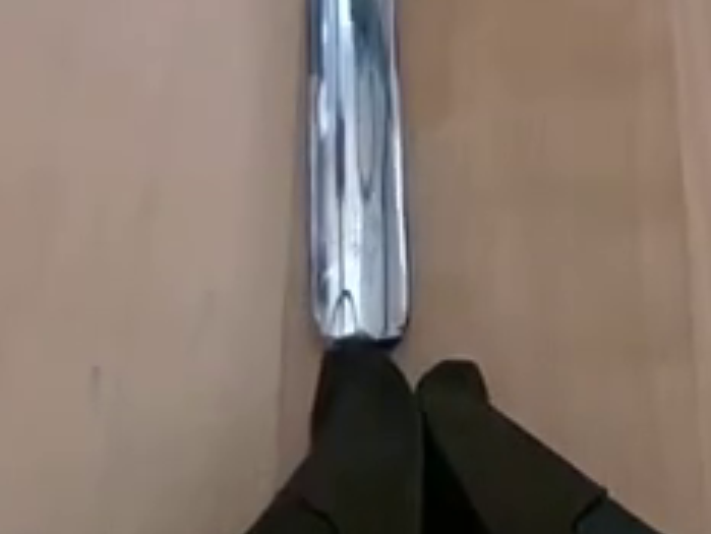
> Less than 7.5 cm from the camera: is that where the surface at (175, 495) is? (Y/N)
N
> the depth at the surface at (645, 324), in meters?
0.104 m.
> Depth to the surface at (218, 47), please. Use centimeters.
11.2 cm.
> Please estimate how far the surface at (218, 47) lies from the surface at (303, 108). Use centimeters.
approx 1.3 cm
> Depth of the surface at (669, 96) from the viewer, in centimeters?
Depth: 11.4 cm.
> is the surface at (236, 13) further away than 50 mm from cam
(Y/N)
Y
